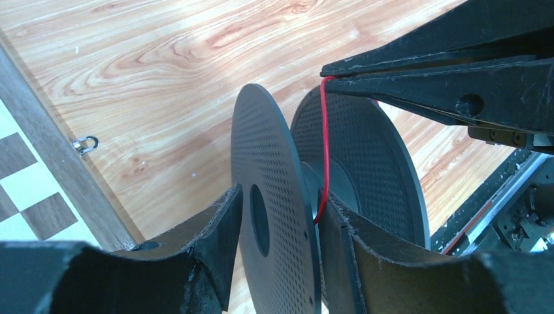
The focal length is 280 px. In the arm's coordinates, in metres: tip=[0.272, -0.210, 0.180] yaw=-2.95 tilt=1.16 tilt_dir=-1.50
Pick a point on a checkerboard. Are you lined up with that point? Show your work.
Checkerboard: at (39, 214)
Spot straight below the gripper: (279, 192)
Error right in the picture ≈ -0.167 m
Error up in the picture ≈ -0.008 m
Picture right, in the arm's axes = (cos(yaw), sin(yaw)) = (cos(-2.95), sin(-2.95)) = (-0.982, -0.190)
Picture up, in the arm's axes = (-sin(yaw), cos(yaw)) = (0.190, -0.982)
Move = error right · picture right + error up · picture up = -0.167 · (-0.982, -0.190) + (-0.008) · (0.190, -0.982) = (0.162, 0.040) m
New position = tip + move = (0.272, -0.210) + (0.162, 0.040) = (0.434, -0.170) m
Length of the move = √(0.162² + 0.040²) = 0.167 m
Lined up (within 0.02 m)? 0.167 ≥ 0.02, so no
